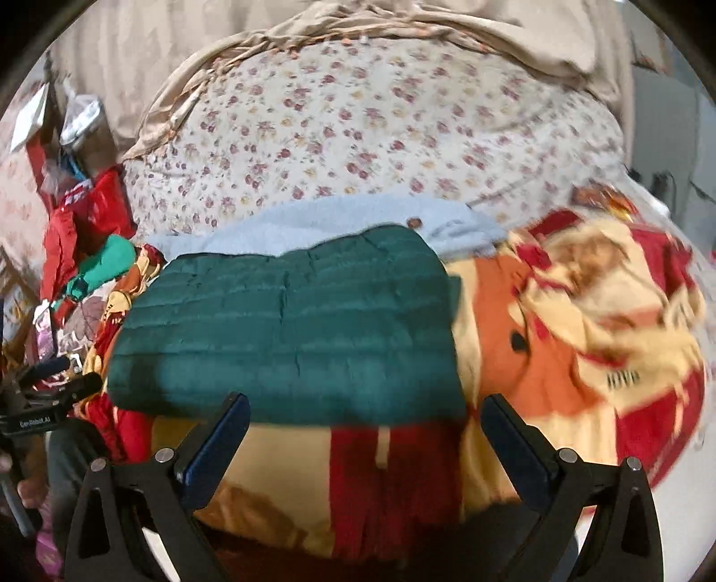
Can you tell if pixel (499, 424) is closer to the camera than the fleece seen at (313, 220)?
Answer:
yes
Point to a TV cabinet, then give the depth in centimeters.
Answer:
not in frame
Camera-to-pixel (418, 270) range?
Answer:
30.0 cm
